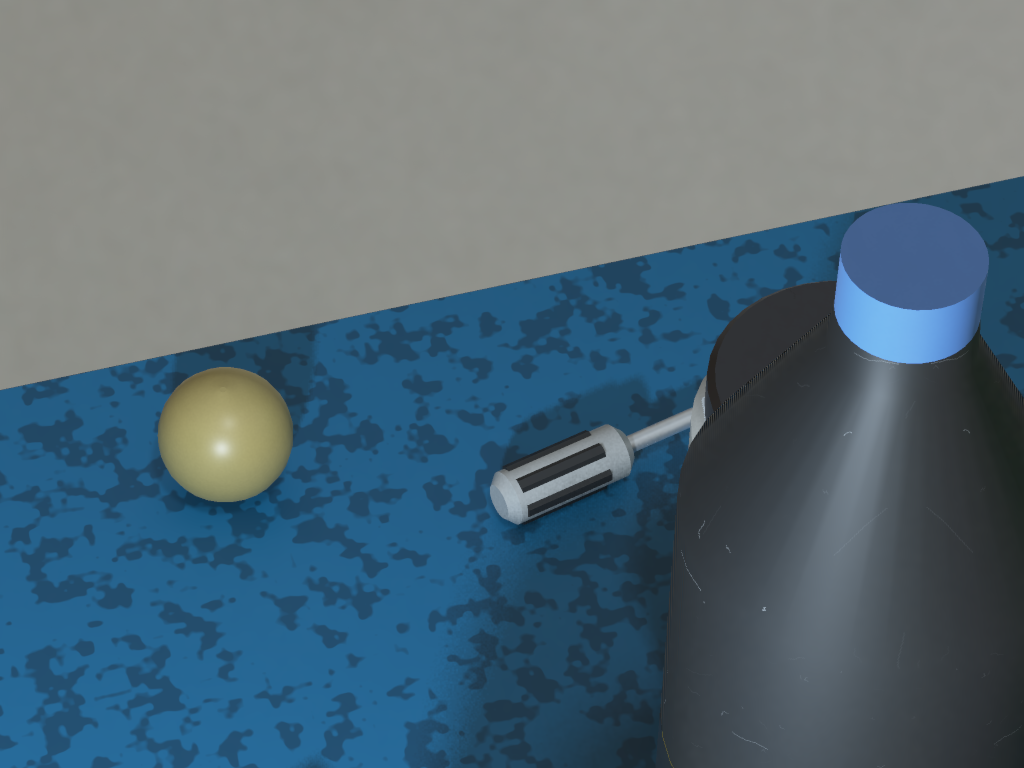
How far is pixel (619,452) from me, looking through this camera?

1.120 m

How far is pixel (214,390) from me, looking through this camera?

1.101 m

How far is the ball at (225,434) from me, looking through this camera?

1.096 m

How far is the screwdriver at (573,469) from me, looking through this camera?

1.114 m

How far is pixel (262,106) from me, looking through this camera?

2.412 m

